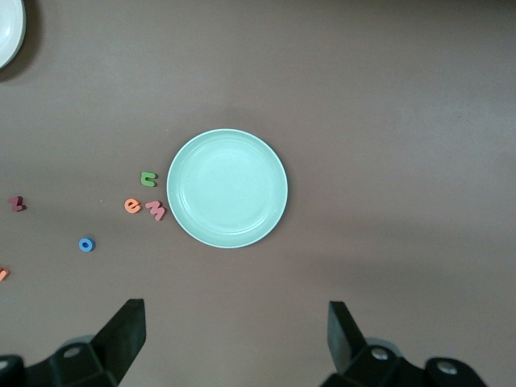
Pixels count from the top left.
Prompt: How far forward, along the gripper's axis, is the blue plate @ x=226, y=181 from the tips of the jaws?
(1) 0.372 m
(2) 0.128 m
(3) 0.075 m
(4) 0.219 m
Response: 1

Prompt: Before grasping, in my camera's picture, do I need to go up or down to point straight at the blue plate?
(1) up
(2) down
Response: 1

Prompt: does the gripper need to shift right to line up with the blue plate
(1) Yes
(2) No
Response: 2

